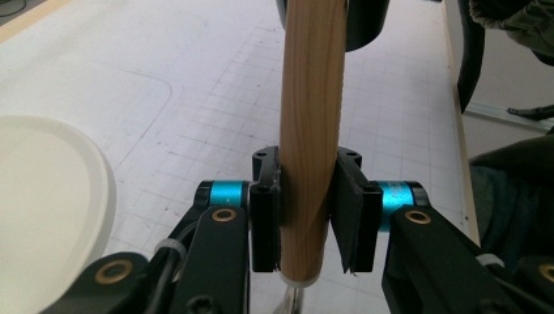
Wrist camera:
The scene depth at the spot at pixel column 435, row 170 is 9 inches.
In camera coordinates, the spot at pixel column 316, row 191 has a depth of 4 inches.
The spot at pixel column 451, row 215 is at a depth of 8 inches.
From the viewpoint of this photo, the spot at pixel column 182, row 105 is 11 inches away.
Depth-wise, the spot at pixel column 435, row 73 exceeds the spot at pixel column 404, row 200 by 9 inches.
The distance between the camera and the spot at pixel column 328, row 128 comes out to 3 inches.
